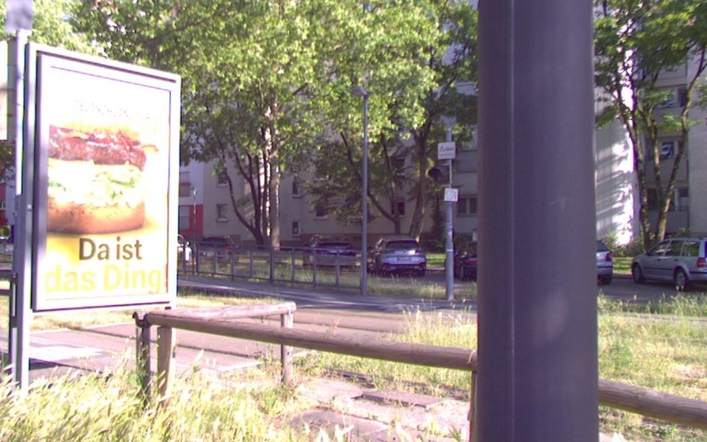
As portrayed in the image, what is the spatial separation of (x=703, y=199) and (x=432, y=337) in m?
35.9

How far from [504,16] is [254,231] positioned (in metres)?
49.1

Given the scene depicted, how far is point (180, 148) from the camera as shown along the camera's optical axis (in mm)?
6264

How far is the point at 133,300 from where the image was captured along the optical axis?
5.75 metres

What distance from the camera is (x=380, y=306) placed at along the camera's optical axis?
14.5 metres

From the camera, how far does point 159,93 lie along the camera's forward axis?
19.8 feet

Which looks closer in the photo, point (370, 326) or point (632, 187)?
point (370, 326)

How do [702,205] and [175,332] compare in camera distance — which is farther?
[702,205]

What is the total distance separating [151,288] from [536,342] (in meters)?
4.90

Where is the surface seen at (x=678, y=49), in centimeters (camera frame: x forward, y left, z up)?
(3041, -1277, 660)

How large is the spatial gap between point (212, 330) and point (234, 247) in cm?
856

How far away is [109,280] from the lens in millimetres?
5586

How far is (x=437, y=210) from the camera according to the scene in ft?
151

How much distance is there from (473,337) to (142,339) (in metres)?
4.29

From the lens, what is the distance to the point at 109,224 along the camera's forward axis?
5.59 meters

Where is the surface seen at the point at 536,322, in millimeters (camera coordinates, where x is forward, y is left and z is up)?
(11465, -2759, -1514)

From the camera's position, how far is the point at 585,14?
6.54 feet

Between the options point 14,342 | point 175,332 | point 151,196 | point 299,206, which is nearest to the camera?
point 151,196

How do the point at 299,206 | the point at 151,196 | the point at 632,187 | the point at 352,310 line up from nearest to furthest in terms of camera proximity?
the point at 151,196 < the point at 352,310 < the point at 632,187 < the point at 299,206

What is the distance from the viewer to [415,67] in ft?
92.1

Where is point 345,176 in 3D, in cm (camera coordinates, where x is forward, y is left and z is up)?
(4134, 54, 248)

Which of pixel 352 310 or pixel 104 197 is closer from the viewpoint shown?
pixel 104 197

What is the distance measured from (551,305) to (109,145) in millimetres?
10646
